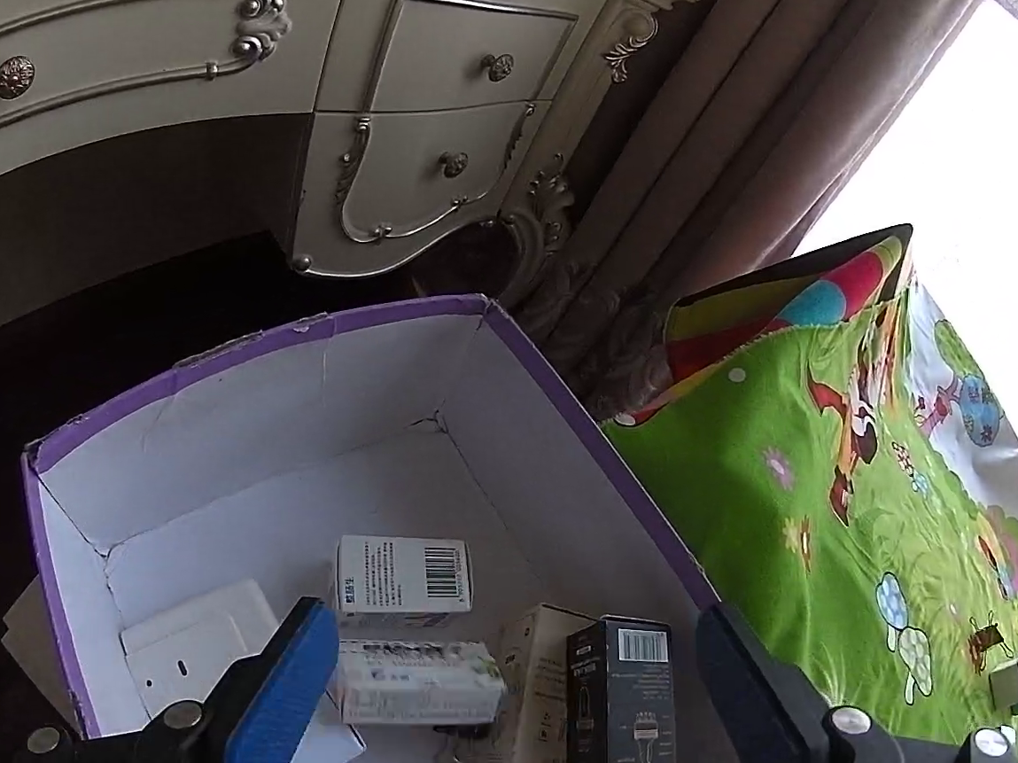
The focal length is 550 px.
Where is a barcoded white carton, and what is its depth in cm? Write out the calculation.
Position in the image: (392, 581)
Endpoints: (401, 626), (404, 537)
Span in pixels = √((404 - 401)² + (626 - 537)²) = 89 px
Real span ≈ 4.5 cm
Distance from the camera = focal length · real span / span in pixels = 550 · 4.5 / 89 = 27.8 cm
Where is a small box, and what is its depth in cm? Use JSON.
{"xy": [525, 750], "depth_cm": 23.2}
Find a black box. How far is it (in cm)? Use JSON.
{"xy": [619, 662], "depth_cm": 23.0}
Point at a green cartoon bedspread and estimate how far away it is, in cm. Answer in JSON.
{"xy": [845, 478], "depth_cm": 35.1}
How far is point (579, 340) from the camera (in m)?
0.779
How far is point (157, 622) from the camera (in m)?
0.221
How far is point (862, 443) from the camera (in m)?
0.387
